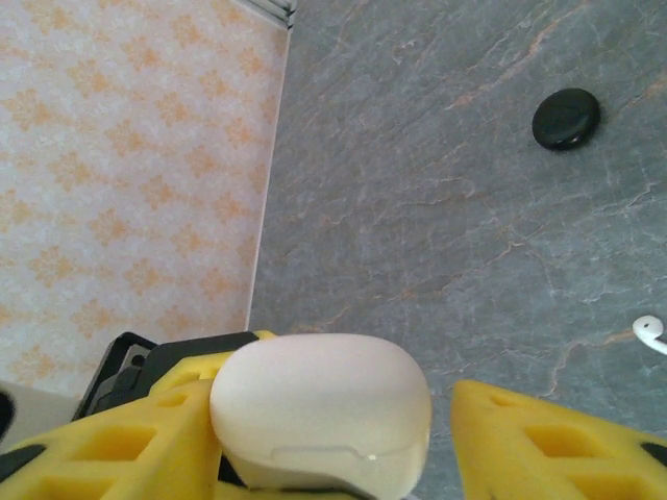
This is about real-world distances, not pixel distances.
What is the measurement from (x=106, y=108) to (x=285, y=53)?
14.27 inches

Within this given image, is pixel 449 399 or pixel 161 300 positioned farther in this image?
pixel 161 300

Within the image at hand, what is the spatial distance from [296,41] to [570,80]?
0.511m

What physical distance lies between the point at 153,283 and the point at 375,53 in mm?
495

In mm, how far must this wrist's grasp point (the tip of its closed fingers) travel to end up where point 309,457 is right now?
21

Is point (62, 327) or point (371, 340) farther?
point (62, 327)

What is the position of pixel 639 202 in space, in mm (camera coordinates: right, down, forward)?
(213, -31, 285)

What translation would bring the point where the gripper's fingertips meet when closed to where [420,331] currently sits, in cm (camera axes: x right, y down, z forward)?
(8.3, 5.1, 31.9)

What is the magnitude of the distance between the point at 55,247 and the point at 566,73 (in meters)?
0.665

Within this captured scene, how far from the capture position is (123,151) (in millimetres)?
639

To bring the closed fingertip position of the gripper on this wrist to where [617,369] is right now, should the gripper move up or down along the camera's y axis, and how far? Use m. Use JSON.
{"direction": "down", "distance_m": 0.050}

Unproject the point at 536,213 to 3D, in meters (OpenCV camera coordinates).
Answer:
(0.167, -0.028, 0.341)

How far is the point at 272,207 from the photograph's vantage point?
68.2 centimetres

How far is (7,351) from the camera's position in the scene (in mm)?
553

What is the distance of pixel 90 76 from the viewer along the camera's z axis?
1.996ft

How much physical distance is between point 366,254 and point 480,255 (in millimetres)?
152

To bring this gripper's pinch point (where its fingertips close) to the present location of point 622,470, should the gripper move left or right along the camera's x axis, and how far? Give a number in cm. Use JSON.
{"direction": "right", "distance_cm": 4.0}

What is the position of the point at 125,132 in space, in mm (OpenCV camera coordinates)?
(-336, -181, 641)

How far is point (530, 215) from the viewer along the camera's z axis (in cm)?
34.4

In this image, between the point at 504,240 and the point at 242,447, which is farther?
the point at 504,240

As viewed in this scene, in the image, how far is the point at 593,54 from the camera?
1.062ft

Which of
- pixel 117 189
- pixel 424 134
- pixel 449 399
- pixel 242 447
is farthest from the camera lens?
pixel 117 189

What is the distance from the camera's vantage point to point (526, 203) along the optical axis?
34.7 centimetres

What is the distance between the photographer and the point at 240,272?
30.31 inches

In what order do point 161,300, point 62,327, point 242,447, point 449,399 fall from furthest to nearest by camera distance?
point 161,300 → point 62,327 → point 449,399 → point 242,447

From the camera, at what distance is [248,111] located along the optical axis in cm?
77.6

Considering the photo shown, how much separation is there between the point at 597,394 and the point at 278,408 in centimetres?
29.9
